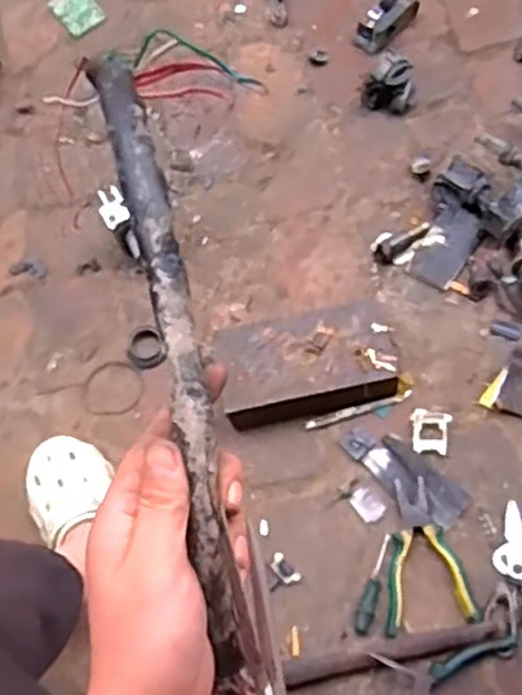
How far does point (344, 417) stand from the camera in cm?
100.7

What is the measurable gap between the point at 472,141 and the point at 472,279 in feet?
0.699

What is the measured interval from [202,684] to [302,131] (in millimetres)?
962

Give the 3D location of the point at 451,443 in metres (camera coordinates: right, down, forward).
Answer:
(0.238, 0.120, 0.964)

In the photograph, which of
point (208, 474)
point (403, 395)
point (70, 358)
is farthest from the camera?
point (70, 358)

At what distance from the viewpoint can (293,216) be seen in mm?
1140

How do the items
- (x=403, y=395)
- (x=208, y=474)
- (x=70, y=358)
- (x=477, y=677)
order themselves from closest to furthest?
(x=208, y=474) → (x=477, y=677) → (x=403, y=395) → (x=70, y=358)

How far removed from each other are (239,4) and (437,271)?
1.817 feet

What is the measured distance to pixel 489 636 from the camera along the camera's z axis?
2.819ft

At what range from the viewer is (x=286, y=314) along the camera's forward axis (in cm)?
107.8

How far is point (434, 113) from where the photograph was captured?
1.148 meters

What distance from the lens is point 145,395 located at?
1065 mm

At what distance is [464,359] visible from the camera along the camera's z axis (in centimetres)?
101.3

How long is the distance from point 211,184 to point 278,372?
0.341 meters

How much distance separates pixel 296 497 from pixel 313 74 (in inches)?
24.77

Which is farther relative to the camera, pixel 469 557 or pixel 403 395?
pixel 403 395

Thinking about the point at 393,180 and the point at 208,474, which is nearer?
the point at 208,474

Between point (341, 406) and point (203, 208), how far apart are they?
37.8cm

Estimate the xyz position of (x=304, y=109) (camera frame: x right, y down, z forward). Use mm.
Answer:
(65, -343, 1183)

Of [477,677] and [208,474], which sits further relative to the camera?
[477,677]

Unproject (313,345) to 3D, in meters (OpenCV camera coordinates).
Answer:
(0.066, -0.001, 0.994)

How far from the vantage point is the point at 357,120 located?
1166 mm

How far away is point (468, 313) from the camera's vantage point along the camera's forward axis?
1038mm
